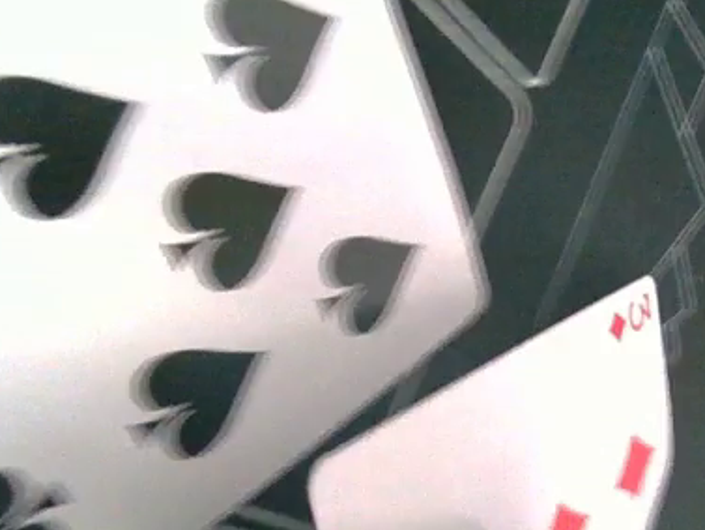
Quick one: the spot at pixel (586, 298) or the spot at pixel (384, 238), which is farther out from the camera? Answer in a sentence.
It's the spot at pixel (586, 298).
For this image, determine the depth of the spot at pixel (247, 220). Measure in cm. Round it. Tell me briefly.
Maybe 8 cm.
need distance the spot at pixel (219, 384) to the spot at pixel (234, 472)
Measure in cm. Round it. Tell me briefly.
Approximately 1 cm.
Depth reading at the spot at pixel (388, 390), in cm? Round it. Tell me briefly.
Roughly 10 cm.
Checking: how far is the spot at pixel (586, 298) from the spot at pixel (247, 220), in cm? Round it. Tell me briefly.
Best guess: 6 cm.
